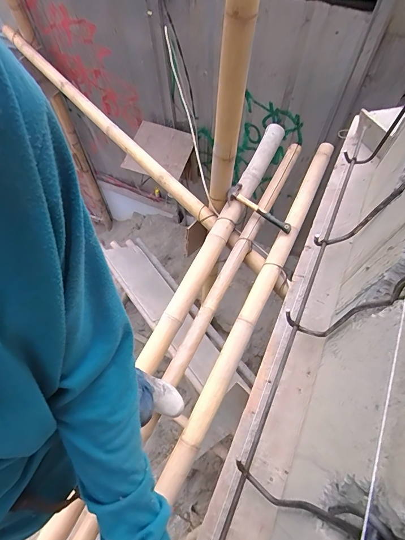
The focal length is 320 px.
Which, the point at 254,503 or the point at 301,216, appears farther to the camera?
the point at 301,216

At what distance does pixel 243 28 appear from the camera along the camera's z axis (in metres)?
0.819

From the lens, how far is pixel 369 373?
0.352 metres

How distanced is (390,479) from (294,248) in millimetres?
2706

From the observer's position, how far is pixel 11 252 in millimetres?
193

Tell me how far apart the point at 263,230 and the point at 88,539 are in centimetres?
131.2

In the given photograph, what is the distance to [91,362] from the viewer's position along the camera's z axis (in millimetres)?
310

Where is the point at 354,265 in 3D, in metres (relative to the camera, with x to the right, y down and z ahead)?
(0.270, -0.008, 0.570)

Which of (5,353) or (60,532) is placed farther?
(60,532)

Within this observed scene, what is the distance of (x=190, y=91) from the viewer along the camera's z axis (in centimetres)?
178.7

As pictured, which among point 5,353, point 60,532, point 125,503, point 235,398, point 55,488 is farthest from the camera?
point 235,398

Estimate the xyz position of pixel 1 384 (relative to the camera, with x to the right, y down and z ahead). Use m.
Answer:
(-0.144, 0.082, 0.232)

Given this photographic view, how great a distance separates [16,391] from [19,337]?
0.164ft

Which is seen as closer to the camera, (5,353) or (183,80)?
(5,353)

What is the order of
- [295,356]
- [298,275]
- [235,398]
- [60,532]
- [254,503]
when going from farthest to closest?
[235,398] → [60,532] → [298,275] → [295,356] → [254,503]

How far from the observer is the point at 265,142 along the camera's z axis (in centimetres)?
147.7

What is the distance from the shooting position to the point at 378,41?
1179mm

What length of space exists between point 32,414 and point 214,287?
1.071m

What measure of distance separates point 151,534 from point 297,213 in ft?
4.193

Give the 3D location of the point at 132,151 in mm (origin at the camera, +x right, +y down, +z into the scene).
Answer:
(-362, -614, 1665)

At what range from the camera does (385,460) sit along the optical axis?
0.865ft

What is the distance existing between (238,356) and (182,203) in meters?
0.791

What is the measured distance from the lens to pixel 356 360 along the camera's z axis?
0.397 metres
